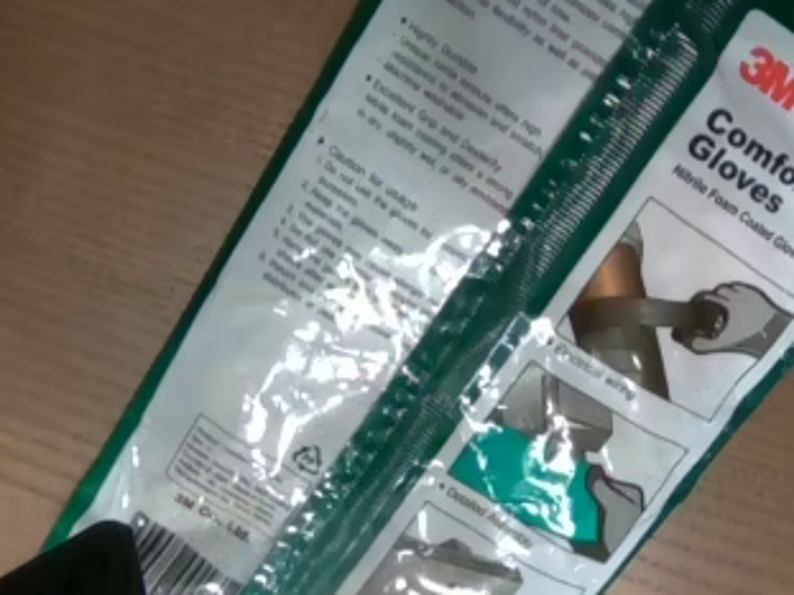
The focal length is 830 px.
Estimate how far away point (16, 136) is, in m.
0.206
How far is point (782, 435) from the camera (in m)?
0.220
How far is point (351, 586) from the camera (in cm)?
21.8
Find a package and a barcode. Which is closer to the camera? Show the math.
Package: at (713, 24), depth ≈ 17.9 cm
Barcode: at (190, 591), depth ≈ 22.4 cm
Depths: 17.9 < 22.4
Closer: package
